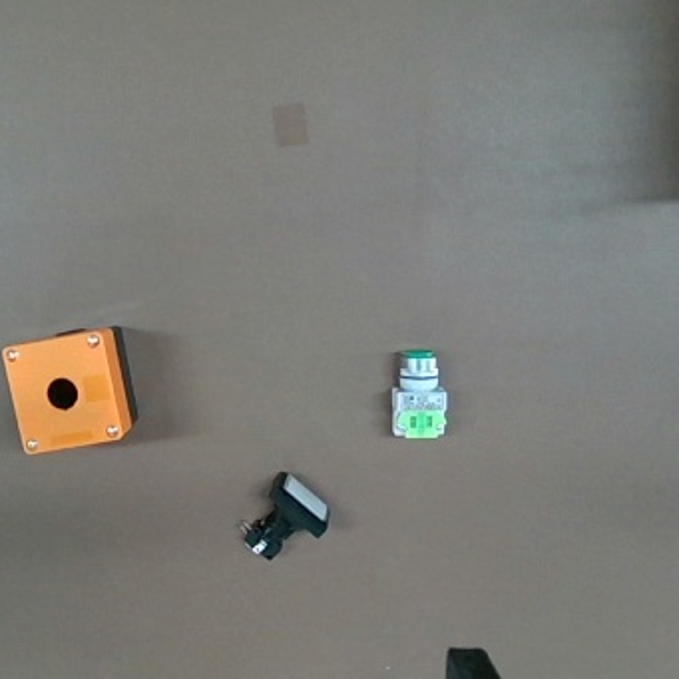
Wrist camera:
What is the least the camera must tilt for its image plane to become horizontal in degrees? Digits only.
7
